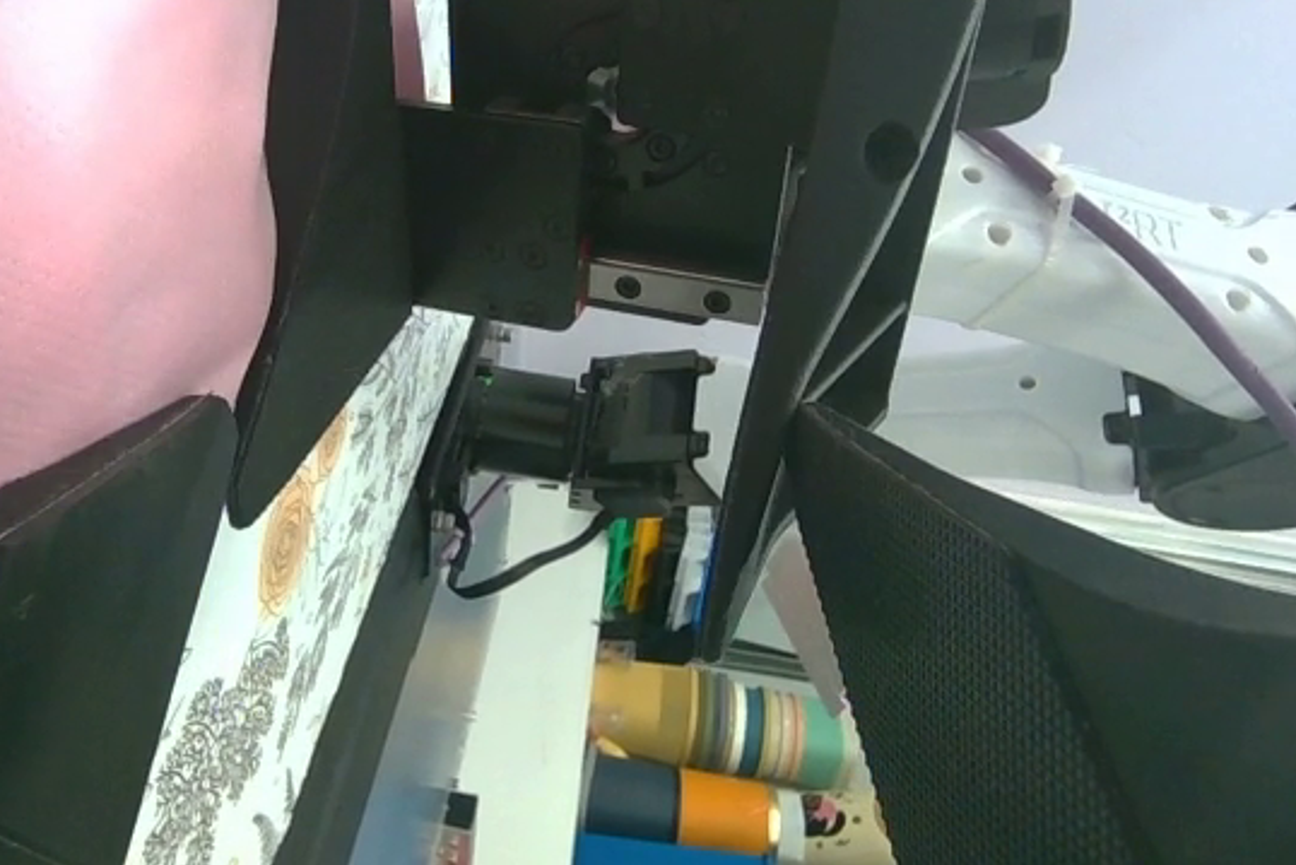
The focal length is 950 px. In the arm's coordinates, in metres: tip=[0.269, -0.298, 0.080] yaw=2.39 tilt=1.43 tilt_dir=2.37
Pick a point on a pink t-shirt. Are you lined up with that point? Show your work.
Pink t-shirt: at (1, 80)
Spot straight below the gripper: (499, 419)
Offset right in the image ≈ -0.010 m
Offset up in the image ≈ 0.068 m
Image right, in the arm's axes = (cos(yaw), sin(yaw)) = (cos(2.39), sin(2.39)) = (-0.731, 0.683)
Image up, in the arm's axes = (-sin(yaw), cos(yaw)) = (-0.683, -0.731)
Move = offset right × image right + offset up × image up = -0.010 × (-0.731, 0.683) + 0.068 × (-0.683, -0.731) = (-0.039, -0.057) m
New position = tip + move = (0.269, -0.298) + (-0.039, -0.057) = (0.230, -0.355) m
Distance to move = √((-0.039)² + (-0.057)²) = 0.069 m
Lined up (within 0.02 m)? 0.069 ≥ 0.02, so no
